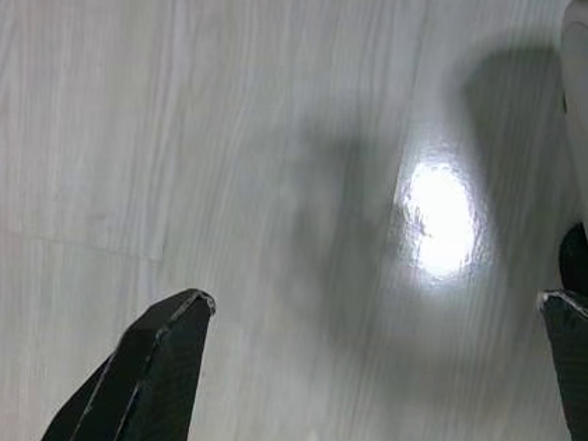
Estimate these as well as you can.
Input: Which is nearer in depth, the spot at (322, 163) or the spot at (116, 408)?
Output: the spot at (116, 408)
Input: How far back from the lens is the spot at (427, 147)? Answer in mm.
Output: ~463 mm
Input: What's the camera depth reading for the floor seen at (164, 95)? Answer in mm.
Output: ~504 mm
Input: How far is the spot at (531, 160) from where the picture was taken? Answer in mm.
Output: ~455 mm
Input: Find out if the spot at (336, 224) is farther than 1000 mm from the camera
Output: no
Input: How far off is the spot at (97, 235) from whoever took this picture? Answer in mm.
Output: ~528 mm
